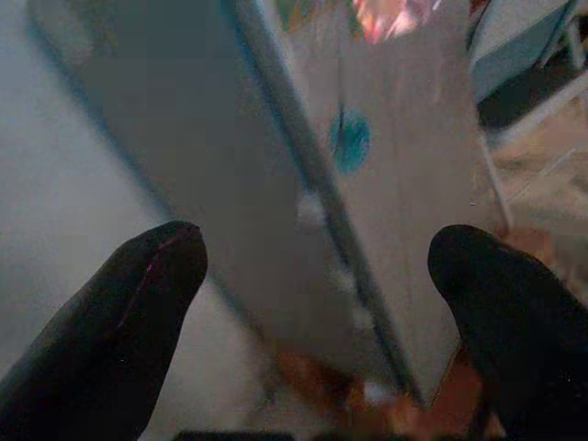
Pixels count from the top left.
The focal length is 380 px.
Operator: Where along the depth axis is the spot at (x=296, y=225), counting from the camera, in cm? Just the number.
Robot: 46.4
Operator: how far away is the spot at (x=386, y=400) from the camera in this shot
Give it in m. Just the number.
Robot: 0.680
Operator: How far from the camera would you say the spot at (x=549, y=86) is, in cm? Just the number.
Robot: 93.5
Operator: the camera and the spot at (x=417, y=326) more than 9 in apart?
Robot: Yes
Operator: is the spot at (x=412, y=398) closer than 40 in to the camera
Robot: Yes
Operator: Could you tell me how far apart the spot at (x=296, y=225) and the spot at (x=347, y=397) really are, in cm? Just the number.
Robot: 51.1
